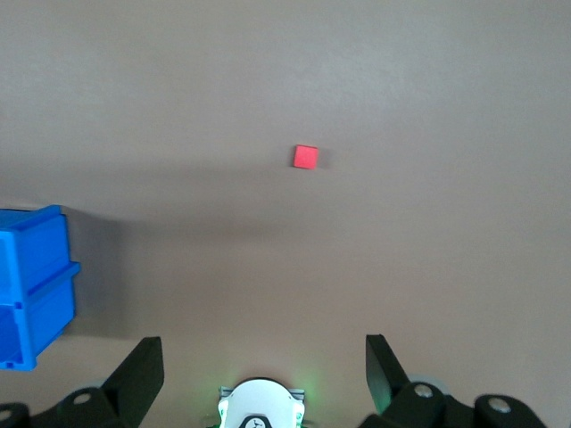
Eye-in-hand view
Input: If you stretched a string from the red cube near (305, 157) straight to the blue bin near (34, 285), how long would it be? Answer in a sentence.
Output: Measured point to point, the red cube near (305, 157) and the blue bin near (34, 285) are 50.7 cm apart.
Input: Point (476, 28) further away than point (79, 247)?
Output: No.
Input: What's the straight distance from point (185, 89) over to point (6, 212)? Answer in a sentence.
Output: Point (6, 212) lies at a distance from point (185, 89) of about 40.5 cm.
Input: Under 79 cm from the camera, the blue bin near (34, 285)?
Output: Yes.
Input: What distance separates point (98, 34) from the camera? Answer in a sentence.
Output: Judging by eye, point (98, 34) is 56.7 cm from the camera.
